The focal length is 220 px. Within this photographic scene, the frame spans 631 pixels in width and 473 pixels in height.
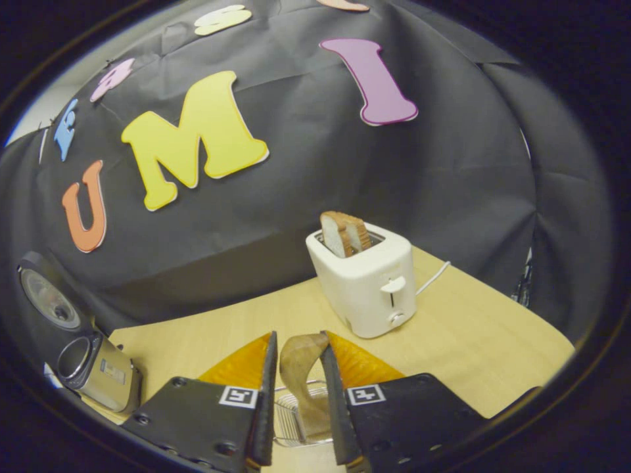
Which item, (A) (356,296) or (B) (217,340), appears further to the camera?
(B) (217,340)

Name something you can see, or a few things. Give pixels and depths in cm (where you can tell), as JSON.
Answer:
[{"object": "wooden spoon", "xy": [302, 374], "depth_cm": 11.0}, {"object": "chopstick holder", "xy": [295, 420]}]

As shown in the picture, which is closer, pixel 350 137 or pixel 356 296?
pixel 356 296

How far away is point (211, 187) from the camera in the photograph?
42.5 centimetres

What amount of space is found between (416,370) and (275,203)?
0.43 metres

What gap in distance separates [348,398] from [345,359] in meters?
0.04

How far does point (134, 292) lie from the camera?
467mm

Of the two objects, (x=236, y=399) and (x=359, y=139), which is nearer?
(x=236, y=399)

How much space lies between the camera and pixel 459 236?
0.51 m

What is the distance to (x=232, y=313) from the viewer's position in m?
0.47

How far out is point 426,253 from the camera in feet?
1.68

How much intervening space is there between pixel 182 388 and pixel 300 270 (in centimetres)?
46.9

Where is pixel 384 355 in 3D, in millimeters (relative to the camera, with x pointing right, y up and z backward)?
(110, -198, -268)

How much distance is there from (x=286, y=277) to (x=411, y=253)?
328 millimetres

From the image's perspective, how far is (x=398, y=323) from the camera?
0.30m

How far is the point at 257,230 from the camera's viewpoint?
46.4 cm

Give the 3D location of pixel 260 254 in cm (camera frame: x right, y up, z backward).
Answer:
(-12.6, -4.6, -48.5)

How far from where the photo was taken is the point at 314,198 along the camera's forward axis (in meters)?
0.46
